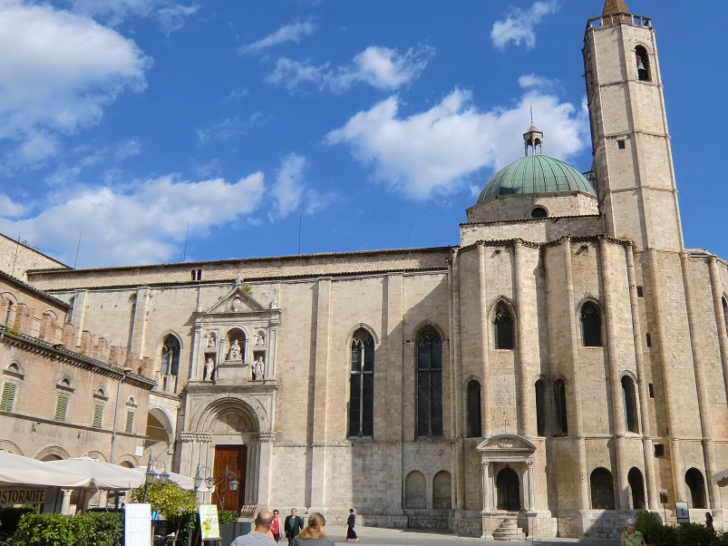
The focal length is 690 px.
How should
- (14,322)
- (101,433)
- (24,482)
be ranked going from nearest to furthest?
1. (24,482)
2. (14,322)
3. (101,433)

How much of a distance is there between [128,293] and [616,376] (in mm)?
28237

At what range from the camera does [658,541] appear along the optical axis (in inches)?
806

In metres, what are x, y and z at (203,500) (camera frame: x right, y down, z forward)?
(-7.92, 11.22, 35.04)

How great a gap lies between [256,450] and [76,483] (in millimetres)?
21697

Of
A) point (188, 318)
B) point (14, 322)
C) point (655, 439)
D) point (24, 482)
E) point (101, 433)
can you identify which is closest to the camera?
point (24, 482)

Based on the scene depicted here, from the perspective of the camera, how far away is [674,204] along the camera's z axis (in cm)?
3621

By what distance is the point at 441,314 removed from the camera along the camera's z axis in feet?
122

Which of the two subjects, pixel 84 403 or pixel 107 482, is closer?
pixel 107 482

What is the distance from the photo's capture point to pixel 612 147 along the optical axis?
123ft

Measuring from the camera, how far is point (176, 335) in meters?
40.9

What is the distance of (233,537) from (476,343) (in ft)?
57.1

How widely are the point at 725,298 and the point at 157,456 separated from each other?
3093cm

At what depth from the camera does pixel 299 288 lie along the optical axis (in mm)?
39937

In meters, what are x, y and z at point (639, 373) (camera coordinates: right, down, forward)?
(12.86, 4.67, 32.18)

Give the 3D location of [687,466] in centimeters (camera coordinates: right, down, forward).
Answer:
(1477, 882, 3158)

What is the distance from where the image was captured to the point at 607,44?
1564 inches

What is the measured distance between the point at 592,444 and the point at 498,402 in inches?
177

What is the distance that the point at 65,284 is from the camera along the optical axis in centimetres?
4542

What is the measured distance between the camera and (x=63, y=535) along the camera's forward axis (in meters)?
14.4

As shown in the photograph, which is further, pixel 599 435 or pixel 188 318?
pixel 188 318

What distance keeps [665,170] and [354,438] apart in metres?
22.0

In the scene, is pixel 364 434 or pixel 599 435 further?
pixel 364 434
